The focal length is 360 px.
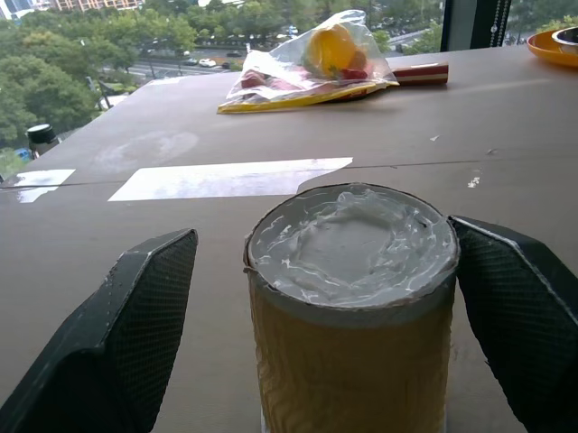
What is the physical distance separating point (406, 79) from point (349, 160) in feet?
0.838

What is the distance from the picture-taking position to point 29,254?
265mm

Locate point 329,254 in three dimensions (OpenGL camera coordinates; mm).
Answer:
(9, -9, -86)

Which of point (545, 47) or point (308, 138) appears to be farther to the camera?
point (545, 47)

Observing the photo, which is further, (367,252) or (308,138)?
(308,138)

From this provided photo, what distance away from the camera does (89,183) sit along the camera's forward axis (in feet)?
1.200

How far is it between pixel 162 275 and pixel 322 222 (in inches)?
1.69

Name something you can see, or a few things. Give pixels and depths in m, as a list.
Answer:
- tape strip (227, 179): 0.337 m

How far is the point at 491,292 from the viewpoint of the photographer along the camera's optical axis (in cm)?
7.8

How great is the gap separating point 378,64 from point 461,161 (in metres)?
0.230

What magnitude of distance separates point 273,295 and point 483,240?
0.050 meters

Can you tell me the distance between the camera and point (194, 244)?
101mm

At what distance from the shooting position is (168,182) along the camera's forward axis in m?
0.346

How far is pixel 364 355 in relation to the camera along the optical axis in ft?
0.244

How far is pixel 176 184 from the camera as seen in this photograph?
34.0 centimetres

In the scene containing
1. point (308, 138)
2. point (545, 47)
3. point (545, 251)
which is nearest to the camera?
point (545, 251)

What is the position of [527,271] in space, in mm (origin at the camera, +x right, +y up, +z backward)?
(45, -10, -66)

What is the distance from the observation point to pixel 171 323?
7.8 centimetres
